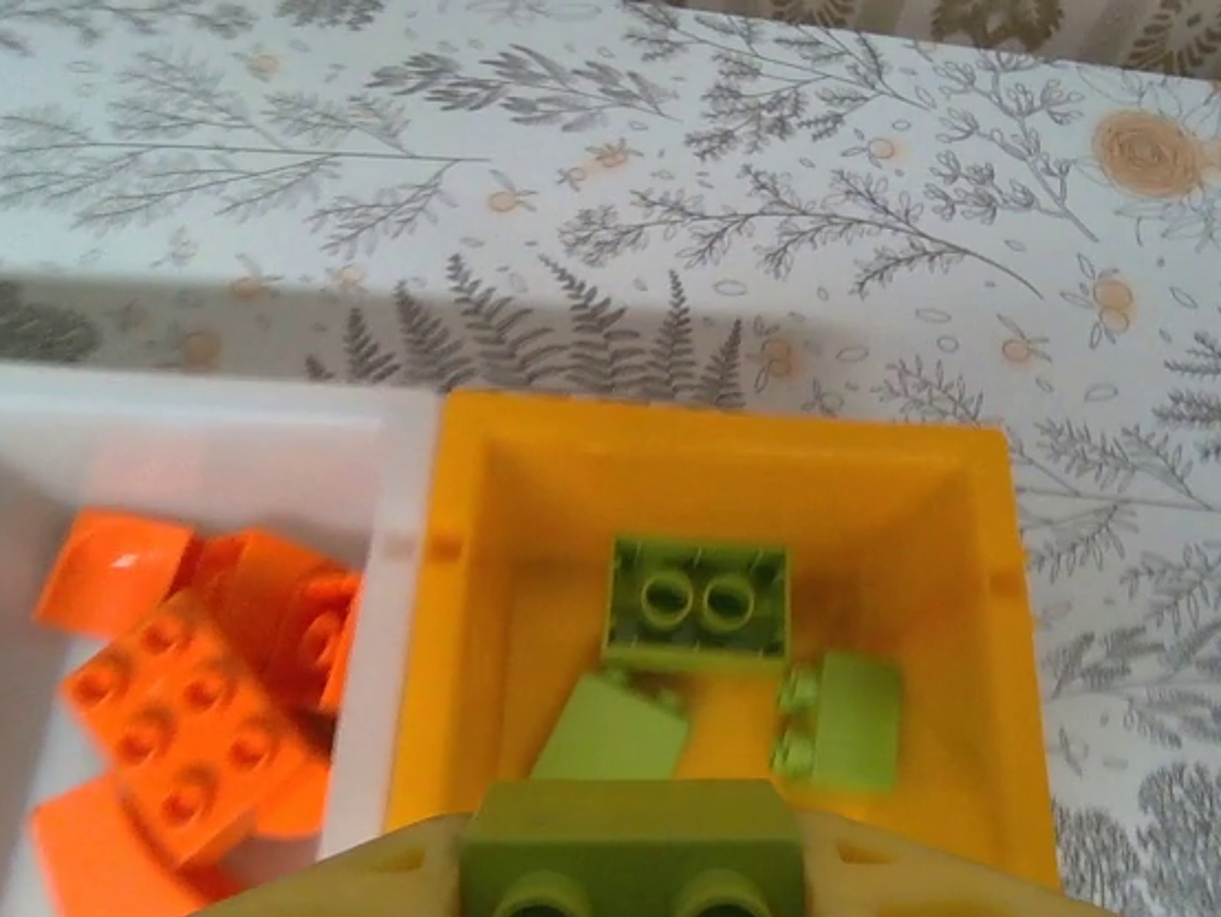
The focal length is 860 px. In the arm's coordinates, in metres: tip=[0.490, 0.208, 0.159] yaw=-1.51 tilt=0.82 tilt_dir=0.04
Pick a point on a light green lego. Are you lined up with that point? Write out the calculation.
Light green lego: pixel (631, 904)
Where the gripper would land if lowered straight down: (628, 856)
Error right in the picture ≈ 0.000 m
Error up in the picture ≈ -0.004 m
Picture right, in the arm's axes = (cos(yaw), sin(yaw)) = (cos(-1.51), sin(-1.51)) = (0.061, -0.998)
Picture up, in the arm's axes = (-sin(yaw), cos(yaw)) = (0.998, 0.061)
Move = error right · picture right + error up · picture up = 0.000 · (0.061, -0.998) + (-0.004) · (0.998, 0.061) = (-0.004, 0.000) m
New position = tip + move = (0.490, 0.208) + (-0.004, 0.000) = (0.486, 0.208) m
Length of the move = √((-0.004)² + 0.000²) = 0.004 m
Lined up (within 0.02 m)? 0.004 < 0.02, so yes
